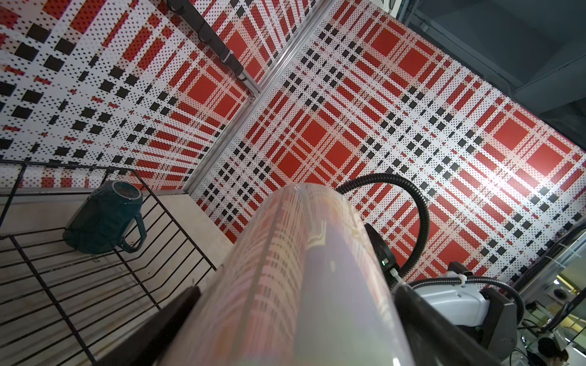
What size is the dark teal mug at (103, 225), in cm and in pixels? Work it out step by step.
Actual size ≈ 12.3 cm
Edge pixels: (102, 183), (105, 252)
Apparent size = √((105 − 102)² + (252 − 183)²) = 69 px
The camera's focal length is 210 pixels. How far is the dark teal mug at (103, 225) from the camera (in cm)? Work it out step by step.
Depth = focal length × actual size / apparent size = 210 × 12.3 / 69 = 37.4 cm
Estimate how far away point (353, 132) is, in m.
0.720
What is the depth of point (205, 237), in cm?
66.0
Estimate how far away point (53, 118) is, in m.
0.390
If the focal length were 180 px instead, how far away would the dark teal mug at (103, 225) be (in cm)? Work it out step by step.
Depth = focal length × actual size / apparent size = 180 × 12.3 / 69 = 32.1 cm
